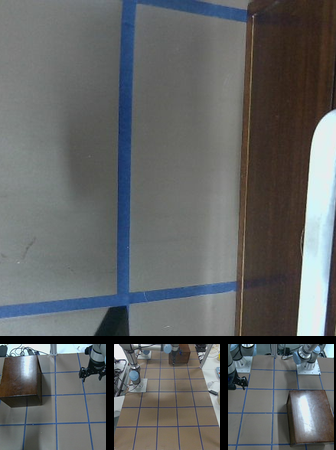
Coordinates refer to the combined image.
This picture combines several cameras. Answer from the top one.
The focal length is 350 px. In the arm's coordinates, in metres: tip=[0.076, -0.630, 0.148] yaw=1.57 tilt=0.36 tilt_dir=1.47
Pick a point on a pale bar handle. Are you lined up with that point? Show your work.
Pale bar handle: at (320, 230)
Going straight down, the gripper lands at: (158, 228)
Error right in the image ≈ 0.041 m
Error up in the image ≈ 0.035 m
Image right, in the arm's axes = (cos(yaw), sin(yaw)) = (cos(1.57), sin(1.57)) = (0.001, 1.000)
Image up, in the arm's axes = (-sin(yaw), cos(yaw)) = (-1.000, 0.001)
Move = error right × image right + error up × image up = 0.041 × (0.001, 1.000) + 0.035 × (-1.000, 0.001) = (-0.035, 0.041) m
Target = tip + move = (0.076, -0.630) + (-0.035, 0.041) = (0.041, -0.589) m
Length of the move = √((-0.035)² + 0.041²) = 0.054 m
Lined up (within 0.02 m)? 0.054 ≥ 0.02, so no
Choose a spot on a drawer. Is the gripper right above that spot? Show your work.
Drawer: at (289, 153)
Going straight down, the gripper lands at: (158, 228)
Error right in the image ≈ 0.077 m
Error up in the image ≈ 0.064 m
Image right, in the arm's axes = (cos(yaw), sin(yaw)) = (cos(1.57), sin(1.57)) = (0.001, 1.000)
Image up, in the arm's axes = (-sin(yaw), cos(yaw)) = (-1.000, 0.001)
Move = error right × image right + error up × image up = 0.077 × (0.001, 1.000) + 0.064 × (-1.000, 0.001) = (-0.064, 0.077) m
Target = tip + move = (0.076, -0.630) + (-0.064, 0.077) = (0.012, -0.553) m
Length of the move = √((-0.064)² + 0.077²) = 0.100 m
Lined up (within 0.02 m)? 0.100 ≥ 0.02, so no
